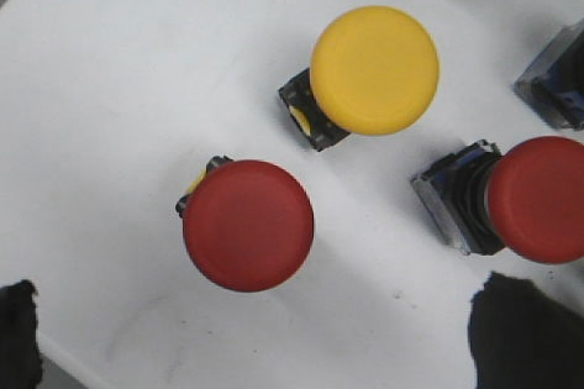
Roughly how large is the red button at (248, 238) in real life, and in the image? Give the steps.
Actual span ≈ 3.7 cm
Edge pixels: (248, 161), (248, 290)
Apparent span = 290 − 161 = 129 px
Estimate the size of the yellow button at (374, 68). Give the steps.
Actual span ≈ 3.7 cm
Edge pixels: (374, 6), (374, 133)
Apparent span = 133 − 6 = 127 px
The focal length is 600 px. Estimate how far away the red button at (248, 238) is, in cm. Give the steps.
Depth = focal length × actual span ÷ apparent span = 600 × 3.7 ÷ 129 = 17.2 cm
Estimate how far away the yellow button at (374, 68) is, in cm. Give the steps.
Depth = focal length × actual span ÷ apparent span = 600 × 3.7 ÷ 127 = 17.5 cm
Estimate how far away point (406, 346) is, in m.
0.25
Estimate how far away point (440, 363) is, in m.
0.25
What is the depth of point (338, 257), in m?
0.25
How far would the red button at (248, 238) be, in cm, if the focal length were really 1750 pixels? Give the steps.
Depth = focal length × actual span ÷ apparent span = 1750 × 3.7 ÷ 129 = 50.2 cm
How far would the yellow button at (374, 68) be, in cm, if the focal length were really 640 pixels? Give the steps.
Depth = focal length × actual span ÷ apparent span = 640 × 3.7 ÷ 127 = 18.6 cm
